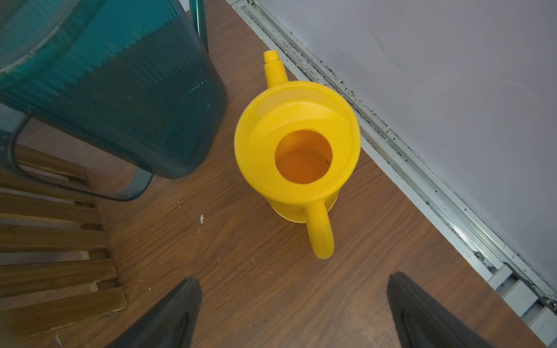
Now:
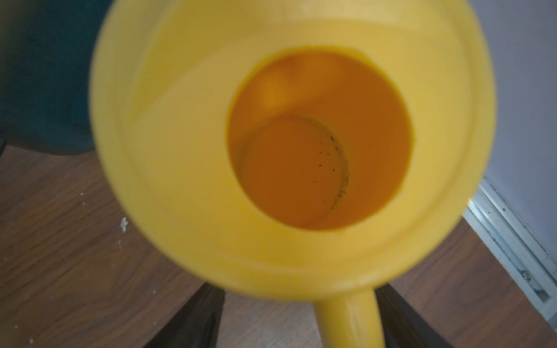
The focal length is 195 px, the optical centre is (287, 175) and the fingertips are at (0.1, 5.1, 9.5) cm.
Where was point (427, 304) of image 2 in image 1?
[396, 268]
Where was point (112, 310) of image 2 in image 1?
[195, 270]
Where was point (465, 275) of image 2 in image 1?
[422, 248]
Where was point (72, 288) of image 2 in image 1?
[172, 257]
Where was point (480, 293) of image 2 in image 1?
[434, 261]
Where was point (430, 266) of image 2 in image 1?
[397, 243]
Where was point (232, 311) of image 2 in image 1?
[267, 272]
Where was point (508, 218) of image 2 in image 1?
[469, 215]
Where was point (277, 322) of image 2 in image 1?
[299, 276]
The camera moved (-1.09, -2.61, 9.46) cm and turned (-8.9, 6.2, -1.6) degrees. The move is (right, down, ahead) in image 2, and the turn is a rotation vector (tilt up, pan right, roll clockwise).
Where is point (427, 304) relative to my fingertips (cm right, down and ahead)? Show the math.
Same point in image 1: (396, 268)
Lens distortion: small
Corrected for the turn = (396, 268) rotated by (8.9, -6.2, 1.6) degrees = (363, 232)
Shift in y = 232 - 304 = -72 px
Pixels from centre = 232 - 175 = 57 px
Depth = (focal length * move down - pixels from centre * move ahead) / shift = (195 * (-2.61) - 57 * 9.46) / (-72) = (-508.95 - 539.22) / (-72) = -1048.17 / (-72) = 14.6 cm
Right of the camera: about 10.5 cm
Down from the camera: about 9.1 cm
From the fingertips = (right, down, depth) - fingertips = (10.5, 9.1, 14.6) - (0.1, 5.1, 9.5) = (10.4, 4.0, 5.1) cm
If I closed now, would that point be between the fingertips? no
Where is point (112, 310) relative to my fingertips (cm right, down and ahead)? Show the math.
Same point in image 1: (195, 270)
Lens distortion: small
Corrected for the turn = (195, 270) rotated by (8.9, -6.2, 1.6) degrees = (172, 236)
Shift in y = 236 - 310 = -74 px
Pixels from centre = 236 - 175 = 61 px
Depth = (focal length * move down - pixels from centre * move ahead) / shift = (195 * (-2.61) - 61 * 9.46) / (-74) = (-508.95 - 577.06) / (-74) = -1086.01 / (-74) = 14.7 cm
Right of the camera: about -13.3 cm
Down from the camera: about 9.5 cm
From the fingertips = (right, down, depth) - fingertips = (-13.3, 9.5, 14.7) - (0.1, 5.1, 9.5) = (-13.4, 4.4, 5.2) cm
If I closed now, would that point be between the fingertips? no
